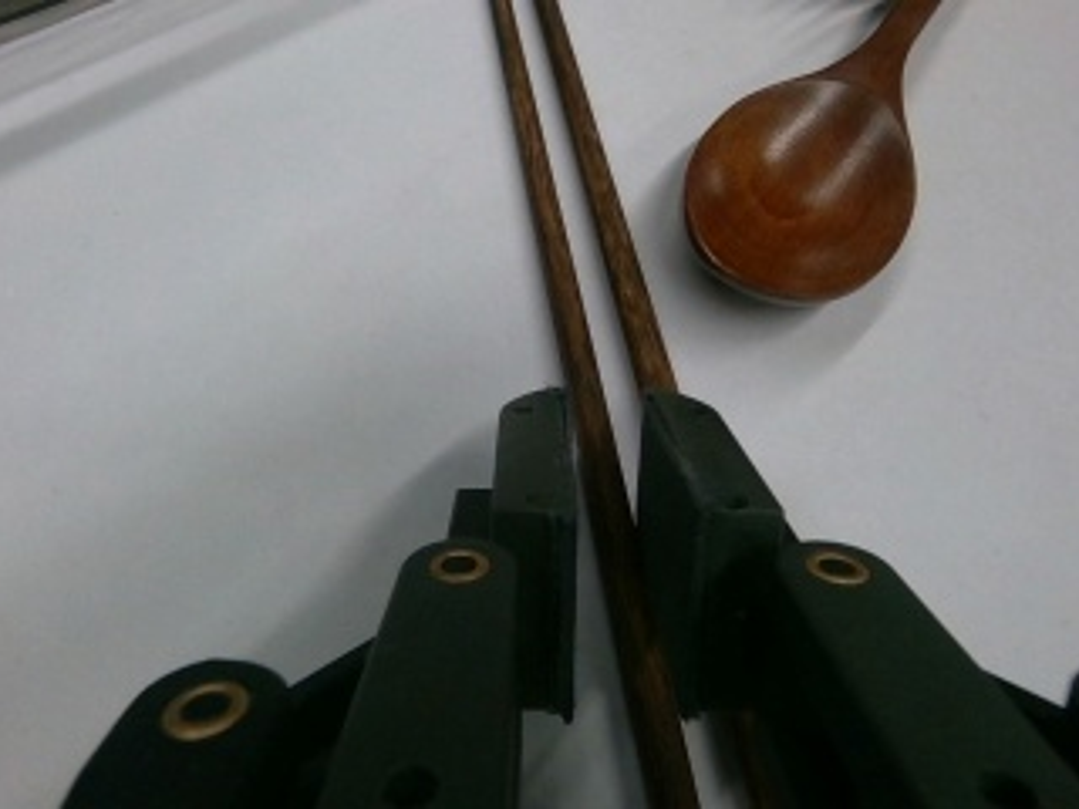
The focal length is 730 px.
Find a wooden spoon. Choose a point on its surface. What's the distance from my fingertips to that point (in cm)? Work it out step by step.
Where the fingertips would meet: pixel (602, 453), depth ≈ 11.4 cm
Wooden spoon: pixel (804, 187), depth ≈ 12.7 cm
Ahead = object depth - fingertip depth = 12.7 - 11.4 = 1.3 cm
Right of the fingertips ≈ 3.6 cm
Down from the fingertips ≈ -4.5 cm
Total distance = √(ahead² + right² + down²) = √(1.3² + 3.6² + (-4.5)²) = 5.9 cm
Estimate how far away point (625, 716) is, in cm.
8.7
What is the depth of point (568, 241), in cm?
13.9
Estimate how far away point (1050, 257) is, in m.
0.152
